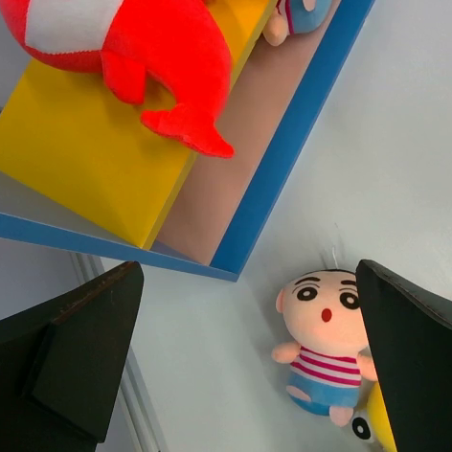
Seen from the wrist camera, if the arm fetches the pink-faced doll @ (325, 337) and brings it back to the gripper's starting point, is the trip out a move to the left?
=> No
Told to pick the object farther left in the photo, which should the robot choose: the pink-faced doll @ (325, 337) or the red shark @ (125, 40)?
=> The red shark
